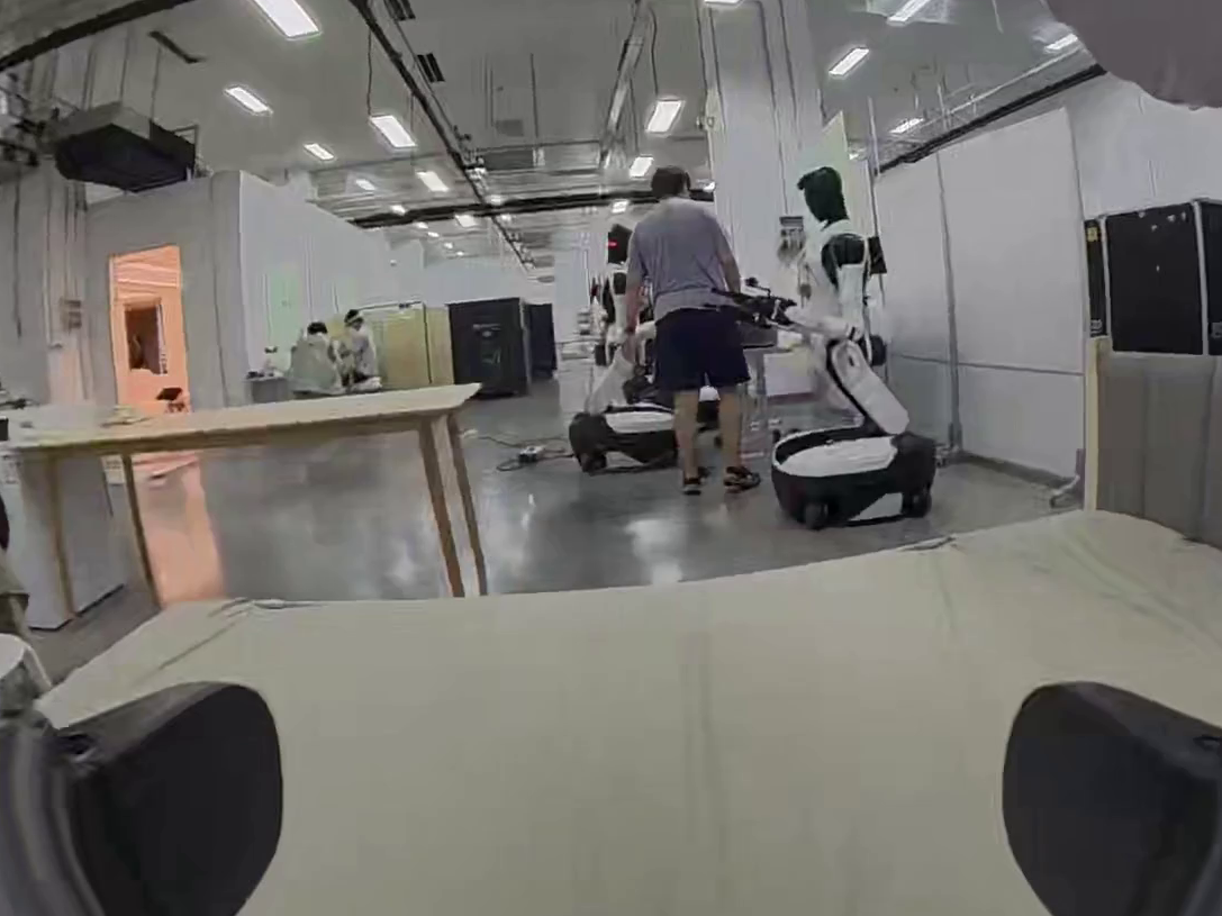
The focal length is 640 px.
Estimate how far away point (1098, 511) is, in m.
1.162
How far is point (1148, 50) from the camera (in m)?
1.020
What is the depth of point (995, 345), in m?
3.019
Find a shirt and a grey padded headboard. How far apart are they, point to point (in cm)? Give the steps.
Shirt: pixel (678, 247), depth ~ 313.9 cm
Grey padded headboard: pixel (1202, 415), depth ~ 86.9 cm
Gap in the image plane ~ 110.9 cm
Depth gap = 313.9 - 86.9 = 227.0 cm
Total distance = sqrt(gap in the image plane**2 + depth gap**2) = sqrt(110.9**2 + 227.0**2) = 252.6 cm
